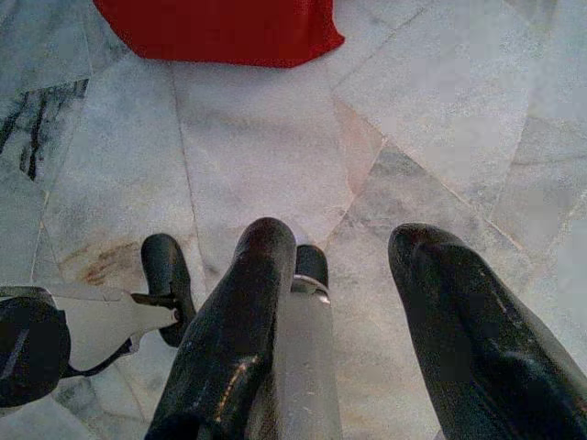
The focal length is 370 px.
The camera is separated from the surface at x=204, y=62 by 644 millimetres.
The range from the camera to the red pillow at x=220, y=27 is 542 millimetres.
The depth at the surface at x=130, y=70 is 653 millimetres.
The distance from the camera to the surface at x=494, y=243 is 604 millimetres.
In this image, the depth of the surface at x=107, y=53 is roughly 657 millimetres.
In this image, the depth of the surface at x=270, y=41 is roughly 571 millimetres.
In the real scene, the surface at x=107, y=53 and the red pillow at x=220, y=27 are separated by 252 millimetres, point to point.
